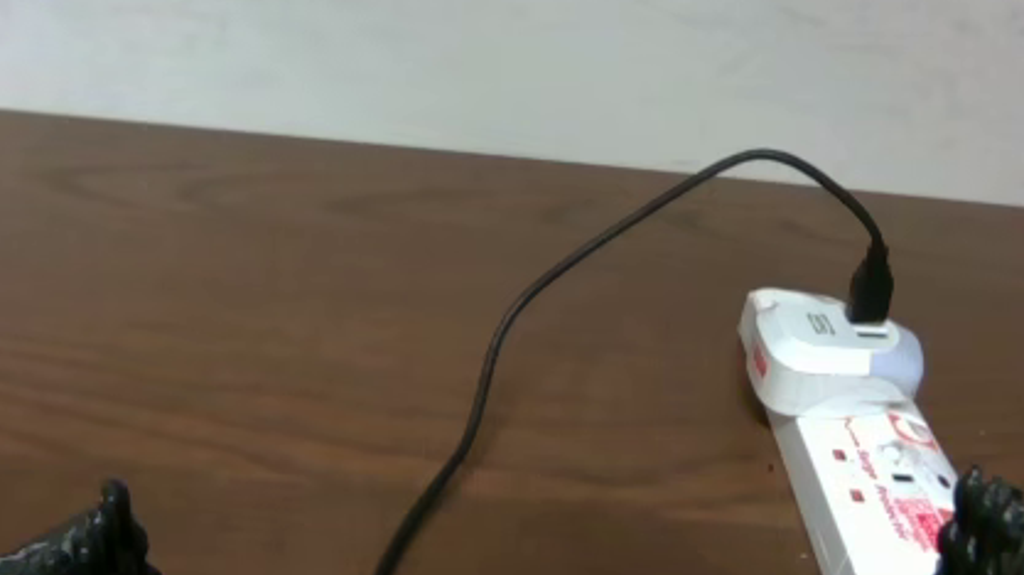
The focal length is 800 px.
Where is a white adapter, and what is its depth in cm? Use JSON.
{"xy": [831, 369], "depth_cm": 33.1}
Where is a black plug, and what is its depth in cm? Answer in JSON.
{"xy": [870, 278], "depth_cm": 33.9}
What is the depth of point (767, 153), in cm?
56.8
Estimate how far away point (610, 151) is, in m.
0.61
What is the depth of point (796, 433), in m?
0.34
